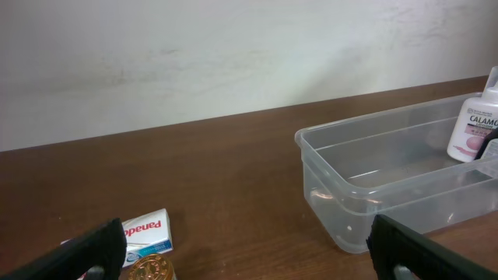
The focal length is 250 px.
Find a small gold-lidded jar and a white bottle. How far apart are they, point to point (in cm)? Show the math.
Small gold-lidded jar: at (152, 267), depth ≈ 22.1 cm
White bottle: at (478, 117), depth ≈ 34.9 cm
Offset in the image plane ≈ 43.0 cm
Depth offset = 34.9 - 22.1 = 12.8 cm
Total distance = sqrt(offset in the image plane^2 + depth offset^2) = sqrt(43.0^2 + 12.8^2) = 44.9 cm
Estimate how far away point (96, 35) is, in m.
0.50
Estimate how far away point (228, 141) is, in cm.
51.9
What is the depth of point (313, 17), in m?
0.57
